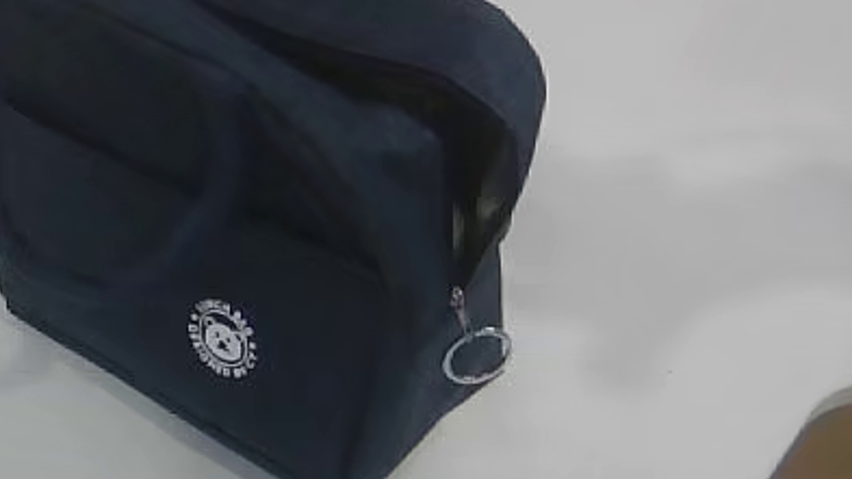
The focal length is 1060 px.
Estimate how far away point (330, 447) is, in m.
0.431
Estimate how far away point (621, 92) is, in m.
0.664
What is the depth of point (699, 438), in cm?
47.9
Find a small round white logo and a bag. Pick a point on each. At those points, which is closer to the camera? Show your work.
Small round white logo: at (220, 334), depth ≈ 42.8 cm
Bag: at (254, 135), depth ≈ 35.6 cm
Depths: 35.6 < 42.8
Closer: bag
